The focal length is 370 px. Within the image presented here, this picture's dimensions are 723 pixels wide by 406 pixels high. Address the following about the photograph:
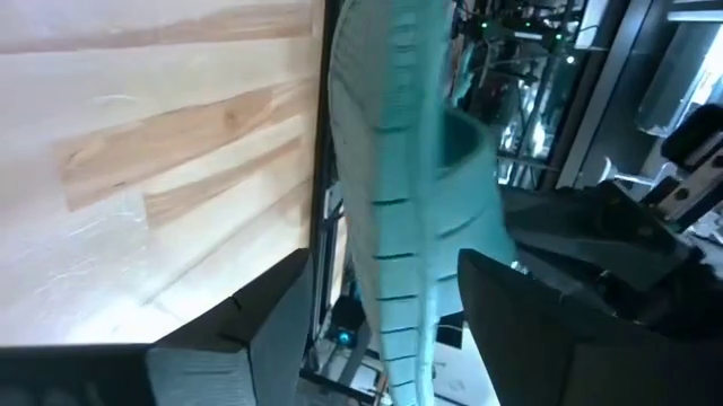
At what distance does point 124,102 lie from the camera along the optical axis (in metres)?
0.223

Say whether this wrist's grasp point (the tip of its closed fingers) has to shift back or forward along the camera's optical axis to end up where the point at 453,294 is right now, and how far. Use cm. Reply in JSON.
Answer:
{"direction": "forward", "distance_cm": 4.2}

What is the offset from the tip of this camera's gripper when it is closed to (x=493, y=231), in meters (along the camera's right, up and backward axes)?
(0.046, 0.005, -0.046)

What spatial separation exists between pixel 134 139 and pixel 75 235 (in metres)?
0.068

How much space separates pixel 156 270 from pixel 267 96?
19.0cm

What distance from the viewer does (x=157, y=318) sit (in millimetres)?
300

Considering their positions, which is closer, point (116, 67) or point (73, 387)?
point (73, 387)

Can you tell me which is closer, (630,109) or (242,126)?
(242,126)

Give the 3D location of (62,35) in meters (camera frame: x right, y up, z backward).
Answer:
(-0.148, 0.082, -0.182)

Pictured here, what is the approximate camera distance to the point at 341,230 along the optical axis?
69.2cm

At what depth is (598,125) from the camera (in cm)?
387.1

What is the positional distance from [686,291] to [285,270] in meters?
0.190

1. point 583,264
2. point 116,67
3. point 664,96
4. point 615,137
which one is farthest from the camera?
point 615,137

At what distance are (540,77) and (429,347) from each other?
4.478m

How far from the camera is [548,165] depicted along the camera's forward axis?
14.231 feet

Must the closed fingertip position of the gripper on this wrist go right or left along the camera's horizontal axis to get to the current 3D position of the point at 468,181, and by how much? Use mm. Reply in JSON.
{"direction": "right", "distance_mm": 30}

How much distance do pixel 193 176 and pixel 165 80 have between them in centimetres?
8.0

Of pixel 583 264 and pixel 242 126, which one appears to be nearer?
pixel 583 264

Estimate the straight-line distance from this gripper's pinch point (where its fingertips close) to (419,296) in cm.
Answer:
4.5

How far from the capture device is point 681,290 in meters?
0.169

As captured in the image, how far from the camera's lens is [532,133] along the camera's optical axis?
4.220 meters

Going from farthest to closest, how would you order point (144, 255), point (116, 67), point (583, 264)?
point (144, 255), point (116, 67), point (583, 264)

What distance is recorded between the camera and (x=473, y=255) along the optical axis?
10.2 centimetres

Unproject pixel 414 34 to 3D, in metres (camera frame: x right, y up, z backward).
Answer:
(0.014, 0.042, -0.094)

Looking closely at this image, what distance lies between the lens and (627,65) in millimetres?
3609

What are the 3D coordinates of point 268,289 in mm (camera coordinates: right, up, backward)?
(-19, -18, -76)

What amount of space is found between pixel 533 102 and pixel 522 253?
4454 mm
